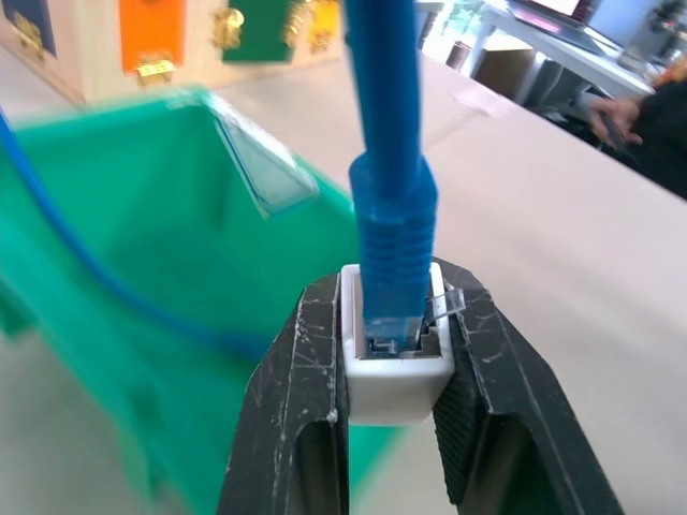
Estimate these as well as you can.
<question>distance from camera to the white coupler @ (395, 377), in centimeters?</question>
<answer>6.9 centimeters</answer>
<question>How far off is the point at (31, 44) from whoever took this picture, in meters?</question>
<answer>0.302 meters</answer>
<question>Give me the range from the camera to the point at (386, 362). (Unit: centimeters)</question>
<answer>6.9 centimeters</answer>
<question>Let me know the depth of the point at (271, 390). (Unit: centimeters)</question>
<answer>6.1 centimeters</answer>
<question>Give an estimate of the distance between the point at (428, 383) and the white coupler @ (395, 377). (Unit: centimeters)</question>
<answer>0.6 centimeters</answer>
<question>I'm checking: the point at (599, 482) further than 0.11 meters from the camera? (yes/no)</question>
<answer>no</answer>
